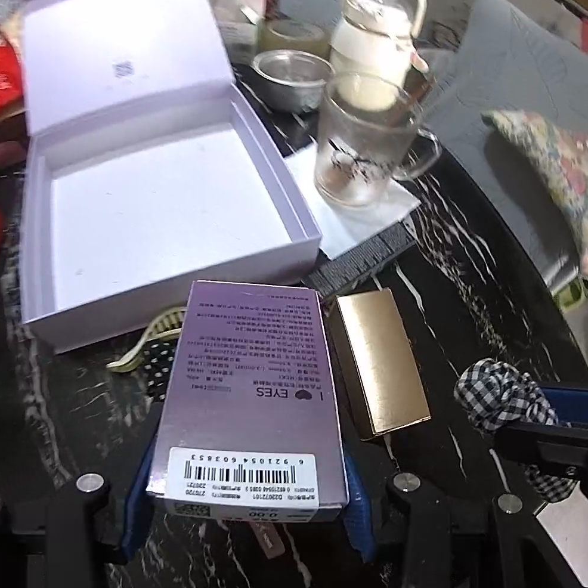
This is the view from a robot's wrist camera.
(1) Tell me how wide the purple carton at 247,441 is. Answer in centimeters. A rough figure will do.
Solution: Somewhere near 5 centimeters.
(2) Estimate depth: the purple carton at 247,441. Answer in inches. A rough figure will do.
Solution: The purple carton at 247,441 sits about 4 inches away.
